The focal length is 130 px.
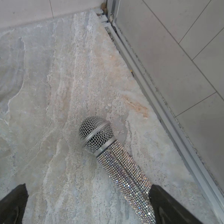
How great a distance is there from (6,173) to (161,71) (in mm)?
327

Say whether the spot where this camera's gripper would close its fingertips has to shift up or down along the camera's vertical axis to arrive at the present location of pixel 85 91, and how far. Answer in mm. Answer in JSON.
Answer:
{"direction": "up", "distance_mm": 92}

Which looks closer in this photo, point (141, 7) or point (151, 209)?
point (151, 209)

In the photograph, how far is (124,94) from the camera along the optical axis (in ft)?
0.813

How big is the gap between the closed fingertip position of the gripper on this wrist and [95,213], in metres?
0.102

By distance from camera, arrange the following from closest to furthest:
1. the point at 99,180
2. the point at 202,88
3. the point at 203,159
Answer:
the point at 99,180 < the point at 202,88 < the point at 203,159

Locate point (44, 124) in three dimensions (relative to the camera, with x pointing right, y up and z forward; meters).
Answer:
(-0.113, -0.020, 0.193)

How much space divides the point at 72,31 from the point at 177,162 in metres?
0.324

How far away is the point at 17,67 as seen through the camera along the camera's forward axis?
0.226 meters

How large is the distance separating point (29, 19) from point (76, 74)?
0.694 feet

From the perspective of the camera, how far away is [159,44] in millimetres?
274

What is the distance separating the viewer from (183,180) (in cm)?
20.6

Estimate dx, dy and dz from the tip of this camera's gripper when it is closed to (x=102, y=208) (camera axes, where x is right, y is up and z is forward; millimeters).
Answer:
(5, -68, 75)

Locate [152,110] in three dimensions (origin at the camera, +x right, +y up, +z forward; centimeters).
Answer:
(7.0, 0.1, 24.5)

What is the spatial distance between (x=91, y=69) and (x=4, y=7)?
9.54 inches

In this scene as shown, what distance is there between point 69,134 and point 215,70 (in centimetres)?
22.6

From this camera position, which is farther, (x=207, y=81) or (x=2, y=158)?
(x=207, y=81)

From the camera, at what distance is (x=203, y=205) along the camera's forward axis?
0.652ft

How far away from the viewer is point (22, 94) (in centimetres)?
20.6

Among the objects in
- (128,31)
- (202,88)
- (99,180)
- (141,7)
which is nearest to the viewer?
(99,180)

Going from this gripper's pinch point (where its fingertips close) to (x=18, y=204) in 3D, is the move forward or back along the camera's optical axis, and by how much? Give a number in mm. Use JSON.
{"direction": "back", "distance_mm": 21}

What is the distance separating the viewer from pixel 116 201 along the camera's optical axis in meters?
0.174

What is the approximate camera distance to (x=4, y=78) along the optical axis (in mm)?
211

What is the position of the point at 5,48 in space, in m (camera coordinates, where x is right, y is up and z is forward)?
(-0.230, 0.128, 0.238)

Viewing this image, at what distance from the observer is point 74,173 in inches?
6.89

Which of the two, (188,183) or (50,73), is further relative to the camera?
(50,73)

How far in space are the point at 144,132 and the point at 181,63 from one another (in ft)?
0.417
